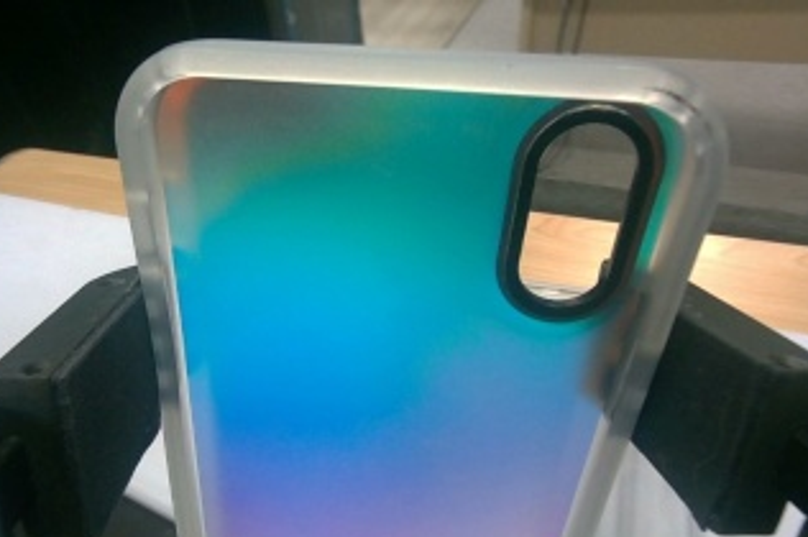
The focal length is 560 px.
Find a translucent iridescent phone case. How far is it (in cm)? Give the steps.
Location: (402, 402)
Edge pixels: (154, 327), (668, 327)
Apparent size = 668 - 154 = 514 px
Actual size ≈ 7.6 cm
Distance = focal length · actual size / apparent size = 560 · 7.6 / 514 = 8.3 cm
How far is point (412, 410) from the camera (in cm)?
9.0
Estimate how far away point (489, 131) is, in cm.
7.0
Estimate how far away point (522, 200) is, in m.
0.073
